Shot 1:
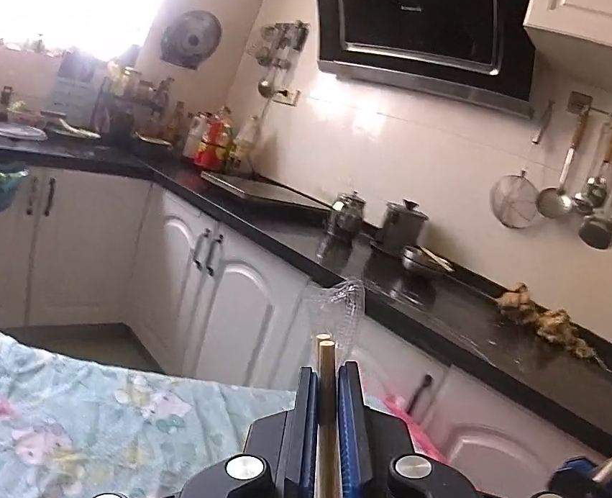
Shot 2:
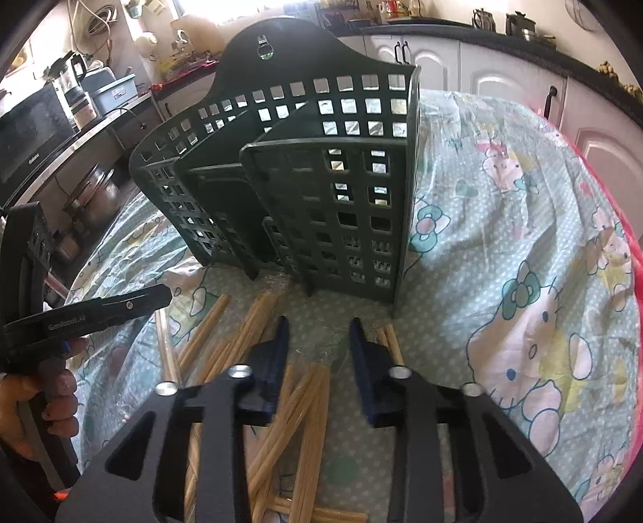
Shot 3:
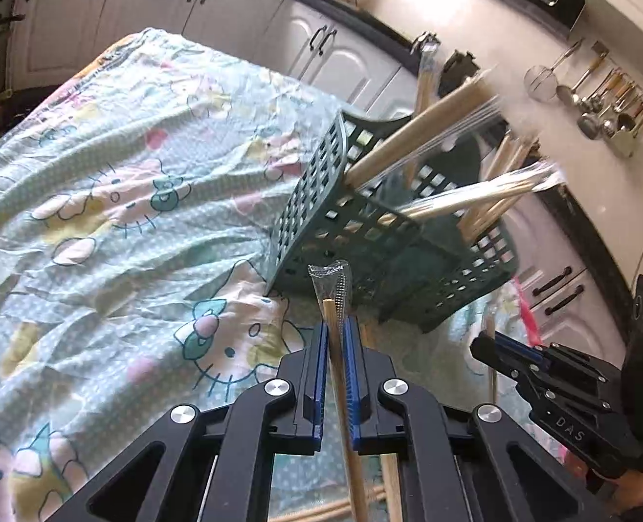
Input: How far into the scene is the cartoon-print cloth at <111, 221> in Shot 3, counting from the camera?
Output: It's roughly 181 millimeters from the lens.
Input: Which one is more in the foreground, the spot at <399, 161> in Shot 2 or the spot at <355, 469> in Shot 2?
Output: The spot at <399, 161> in Shot 2 is closest.
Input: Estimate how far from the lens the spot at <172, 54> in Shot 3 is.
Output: Somewhere near 355 millimeters.
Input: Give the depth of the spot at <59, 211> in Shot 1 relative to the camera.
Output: Close to 1320 millimeters.
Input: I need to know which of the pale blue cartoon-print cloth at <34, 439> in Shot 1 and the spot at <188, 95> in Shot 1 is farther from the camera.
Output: It's the spot at <188, 95> in Shot 1.
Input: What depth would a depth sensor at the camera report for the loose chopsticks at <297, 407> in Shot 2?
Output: Close to 117 millimeters.
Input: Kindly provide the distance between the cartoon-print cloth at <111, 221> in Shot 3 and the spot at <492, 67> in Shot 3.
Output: Around 1472 millimeters.
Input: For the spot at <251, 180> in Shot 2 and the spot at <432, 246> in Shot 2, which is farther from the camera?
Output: The spot at <432, 246> in Shot 2 is further.
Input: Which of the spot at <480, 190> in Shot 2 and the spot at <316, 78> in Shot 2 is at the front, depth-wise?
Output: The spot at <316, 78> in Shot 2 is in front.
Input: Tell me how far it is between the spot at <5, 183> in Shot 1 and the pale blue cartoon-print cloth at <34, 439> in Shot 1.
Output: Estimated: 942 millimeters.
